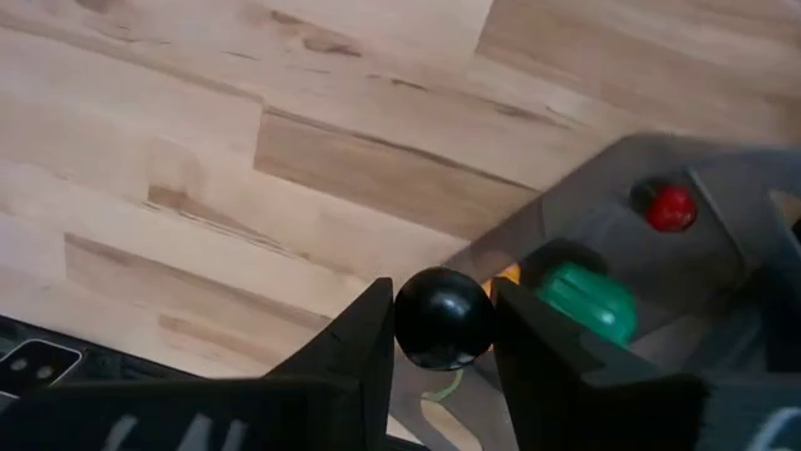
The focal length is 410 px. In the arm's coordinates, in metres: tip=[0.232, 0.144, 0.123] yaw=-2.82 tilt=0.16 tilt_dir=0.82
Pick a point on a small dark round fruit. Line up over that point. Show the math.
Small dark round fruit: at (441, 318)
Spot straight below the gripper: (448, 294)
Error right in the image ≈ 0.000 m
Error up in the image ≈ 0.005 m, ignoring height (the point only appears below the landing spot because of the viewpoint)
Image right, in the arm's axes = (cos(yaw), sin(yaw)) = (cos(-2.82), sin(-2.82)) = (-0.949, -0.316)
Image up, in the arm's axes = (-sin(yaw), cos(yaw)) = (0.316, -0.949)
Move = error right × image right + error up × image up = 0.000 × (-0.949, -0.316) + 0.005 × (0.316, -0.949) = (0.002, -0.005) m
Target = tip + move = (0.232, 0.144) + (0.002, -0.005) = (0.234, 0.139) m
Distance to move = √(0.002² + (-0.005)²) = 0.005 m
Lined up before moving (within 0.02 m)? 0.005 < 0.02, so yes
